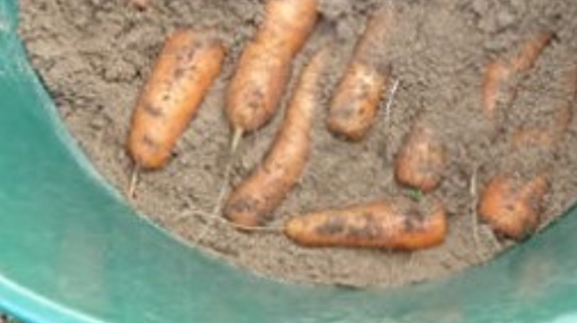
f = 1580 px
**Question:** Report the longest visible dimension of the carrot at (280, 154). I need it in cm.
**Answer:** 12.2

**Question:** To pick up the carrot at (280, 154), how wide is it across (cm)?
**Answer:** 2.4

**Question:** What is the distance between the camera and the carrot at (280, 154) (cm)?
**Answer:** 99.3

